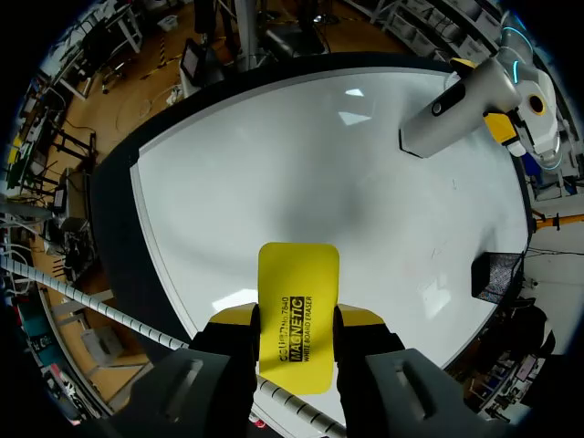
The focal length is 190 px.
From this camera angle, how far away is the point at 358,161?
8.71 inches

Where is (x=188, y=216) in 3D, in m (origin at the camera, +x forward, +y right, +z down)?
(0.201, -0.127, -0.008)

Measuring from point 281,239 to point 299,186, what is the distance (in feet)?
0.204

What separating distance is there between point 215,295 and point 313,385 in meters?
0.154

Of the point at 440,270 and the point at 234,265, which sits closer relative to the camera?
the point at 234,265

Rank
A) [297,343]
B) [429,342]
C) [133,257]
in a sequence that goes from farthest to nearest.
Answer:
1. [429,342]
2. [133,257]
3. [297,343]

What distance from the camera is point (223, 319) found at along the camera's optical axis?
3.06 inches

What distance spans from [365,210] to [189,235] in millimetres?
209

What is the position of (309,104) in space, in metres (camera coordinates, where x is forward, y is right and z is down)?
(0.222, 0.017, -0.159)

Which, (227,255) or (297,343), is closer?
(297,343)

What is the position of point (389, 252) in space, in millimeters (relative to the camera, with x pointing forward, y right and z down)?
(217, 114, 36)

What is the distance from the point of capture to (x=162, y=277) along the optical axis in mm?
192

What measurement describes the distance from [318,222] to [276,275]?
122 mm

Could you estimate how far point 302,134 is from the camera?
0.715 feet

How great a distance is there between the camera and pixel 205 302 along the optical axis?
0.641 ft

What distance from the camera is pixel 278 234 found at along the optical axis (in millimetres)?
208

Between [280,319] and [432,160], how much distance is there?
0.301 m

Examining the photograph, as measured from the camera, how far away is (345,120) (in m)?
0.224

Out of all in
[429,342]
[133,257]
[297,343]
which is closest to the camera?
[297,343]

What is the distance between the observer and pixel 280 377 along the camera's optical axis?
0.086 metres

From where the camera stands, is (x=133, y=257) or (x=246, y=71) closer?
(x=133, y=257)

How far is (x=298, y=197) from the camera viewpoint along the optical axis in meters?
0.212

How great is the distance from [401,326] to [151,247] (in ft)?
1.148
